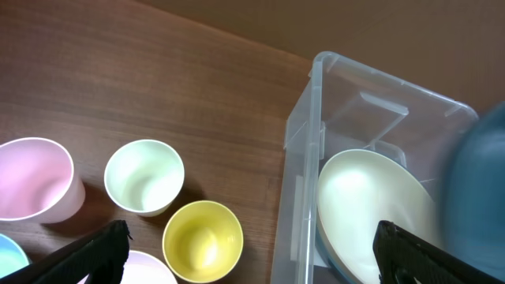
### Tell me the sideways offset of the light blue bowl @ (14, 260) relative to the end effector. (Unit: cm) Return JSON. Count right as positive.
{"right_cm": -23.7}

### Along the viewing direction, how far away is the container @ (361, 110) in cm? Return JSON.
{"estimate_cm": 40.5}

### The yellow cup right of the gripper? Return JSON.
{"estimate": false}

